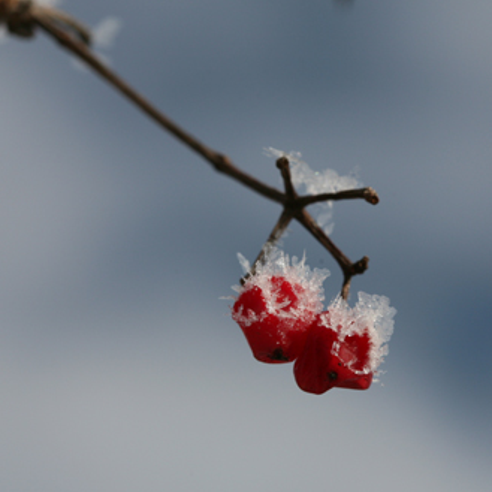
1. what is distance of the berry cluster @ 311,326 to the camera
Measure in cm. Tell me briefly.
Along the camera's viewing axis, the berry cluster @ 311,326 is 7.6 cm out.
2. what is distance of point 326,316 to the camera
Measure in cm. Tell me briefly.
Along the camera's viewing axis, point 326,316 is 7.5 cm out.
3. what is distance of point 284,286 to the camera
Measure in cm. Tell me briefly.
Along the camera's viewing axis, point 284,286 is 7.5 cm out.
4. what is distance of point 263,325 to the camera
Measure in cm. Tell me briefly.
Along the camera's viewing axis, point 263,325 is 7.4 cm out.
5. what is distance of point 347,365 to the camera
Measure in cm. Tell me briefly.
Along the camera's viewing axis, point 347,365 is 7.3 cm out.
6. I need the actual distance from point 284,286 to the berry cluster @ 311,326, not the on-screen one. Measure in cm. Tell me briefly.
The direct distance between point 284,286 and the berry cluster @ 311,326 works out to 0.5 cm.
